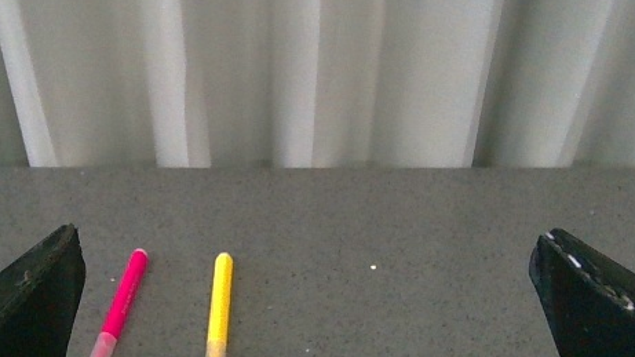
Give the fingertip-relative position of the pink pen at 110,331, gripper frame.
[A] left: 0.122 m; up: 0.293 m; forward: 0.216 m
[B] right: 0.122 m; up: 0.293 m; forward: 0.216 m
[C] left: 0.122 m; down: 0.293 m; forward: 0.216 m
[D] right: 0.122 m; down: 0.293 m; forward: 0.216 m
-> [C]
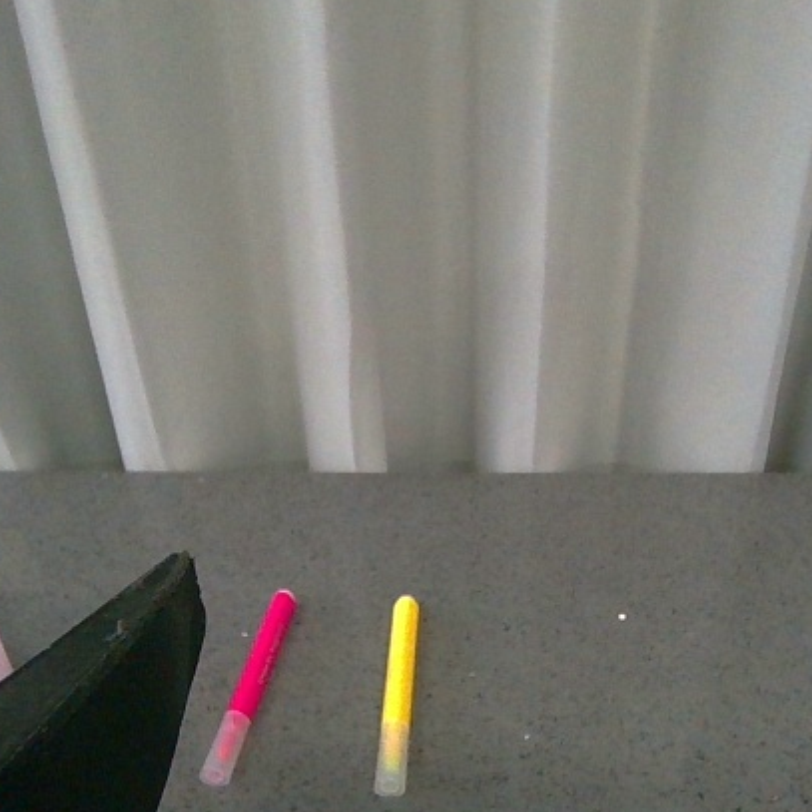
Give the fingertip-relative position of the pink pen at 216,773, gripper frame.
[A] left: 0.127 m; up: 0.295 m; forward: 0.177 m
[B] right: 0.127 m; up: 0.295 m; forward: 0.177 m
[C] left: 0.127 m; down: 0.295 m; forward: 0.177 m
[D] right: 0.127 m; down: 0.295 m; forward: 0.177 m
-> [C]
